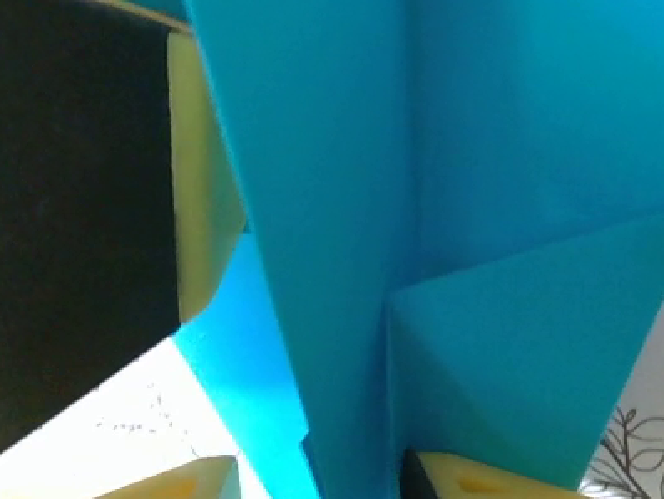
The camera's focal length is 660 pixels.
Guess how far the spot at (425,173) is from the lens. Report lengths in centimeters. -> 9.3 cm
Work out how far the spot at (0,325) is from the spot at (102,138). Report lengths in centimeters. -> 2.1 cm
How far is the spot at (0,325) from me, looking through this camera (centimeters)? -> 6.2 cm
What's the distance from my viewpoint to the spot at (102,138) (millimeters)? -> 62 mm
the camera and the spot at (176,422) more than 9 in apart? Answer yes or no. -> no
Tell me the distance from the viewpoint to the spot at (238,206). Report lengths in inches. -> 3.2 in
